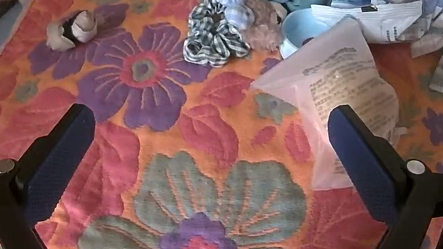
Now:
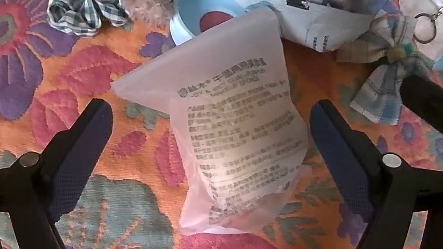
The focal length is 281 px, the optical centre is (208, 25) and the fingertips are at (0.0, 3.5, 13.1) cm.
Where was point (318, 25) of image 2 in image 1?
[387, 21]
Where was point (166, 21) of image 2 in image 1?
[278, 46]
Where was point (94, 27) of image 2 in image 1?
[225, 56]
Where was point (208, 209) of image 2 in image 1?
[332, 169]
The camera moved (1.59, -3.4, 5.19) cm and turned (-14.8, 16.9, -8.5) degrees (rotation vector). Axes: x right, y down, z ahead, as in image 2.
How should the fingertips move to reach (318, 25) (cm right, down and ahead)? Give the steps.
Same point in image 1: (387, 21)
Lens distortion: too large to triangulate
Depth ≈ 13.3 cm
Right of the camera ≈ 5.5 cm
Down from the camera ≈ 0.0 cm
Offset = (right, down, depth) - fingertips = (5.5, 0.0, 13.3) - (0.0, 3.5, 13.1) = (5.5, -3.5, 0.2) cm
If I closed now, would that point be between the fingertips? no
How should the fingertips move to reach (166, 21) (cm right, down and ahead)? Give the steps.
Same point in image 1: (278, 46)
Lens distortion: small
With the camera's turn undone = (278, 46) rotated by (14.8, -16.9, 8.5) degrees = (195, -23)
Disparity in y = -23 - 21 = -44 px
Pixels from centre = -23 - 25 = -48 px
Depth = (focal length × move down - pixels from centre × move ahead) / disparity = (281 × (-3.4) - (-48) × 5.19) / (-44) = (-955.4 - (-249.12)) / (-44) = -706.28 / (-44) = 16.1 cm
Right of the camera = (x - centre x) × depth / focal length = (166 - 208) × 16.1 / 281 = -2.4 cm
Down from the camera = (y - centre y) × depth / focal length = (21 - 25) × 16.1 / 281 = -0.2 cm
Offset = (right, down, depth) - fingertips = (-2.4, -0.2, 16.1) - (0.0, 3.5, 13.1) = (-2.4, -3.7, 3.0) cm
If I closed now, would that point be between the fingertips? no
